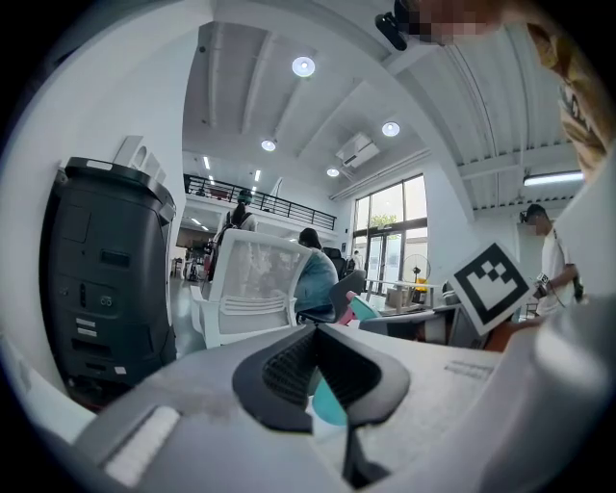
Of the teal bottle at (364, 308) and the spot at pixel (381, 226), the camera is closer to the teal bottle at (364, 308).
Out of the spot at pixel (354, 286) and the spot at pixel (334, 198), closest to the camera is the spot at pixel (354, 286).
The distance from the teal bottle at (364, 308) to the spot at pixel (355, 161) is 5.9 m.
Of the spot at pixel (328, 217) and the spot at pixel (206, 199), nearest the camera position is the spot at pixel (206, 199).
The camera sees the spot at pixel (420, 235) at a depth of 3.6 m.
